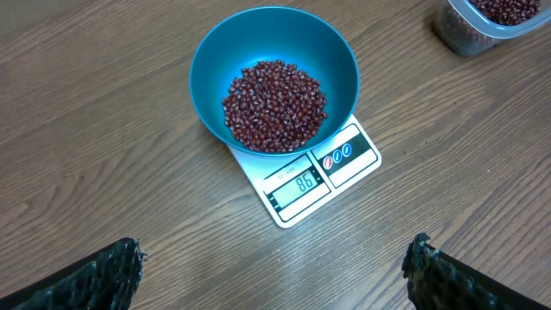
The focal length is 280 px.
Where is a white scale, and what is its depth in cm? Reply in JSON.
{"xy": [297, 181], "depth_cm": 33.1}
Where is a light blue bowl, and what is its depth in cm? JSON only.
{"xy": [270, 33], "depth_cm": 32.4}
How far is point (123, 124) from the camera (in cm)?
36.8
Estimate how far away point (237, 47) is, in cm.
32.7
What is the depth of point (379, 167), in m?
0.355
